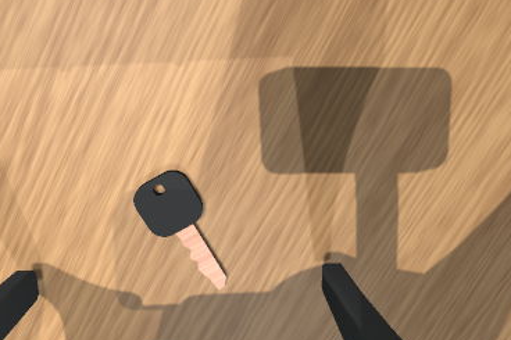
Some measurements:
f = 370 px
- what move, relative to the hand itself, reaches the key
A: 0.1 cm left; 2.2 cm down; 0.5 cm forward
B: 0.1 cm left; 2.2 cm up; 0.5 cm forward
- B
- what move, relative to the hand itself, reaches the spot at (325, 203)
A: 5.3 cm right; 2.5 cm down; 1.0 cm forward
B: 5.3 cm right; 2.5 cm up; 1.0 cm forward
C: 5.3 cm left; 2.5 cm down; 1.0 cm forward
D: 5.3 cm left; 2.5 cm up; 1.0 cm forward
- B
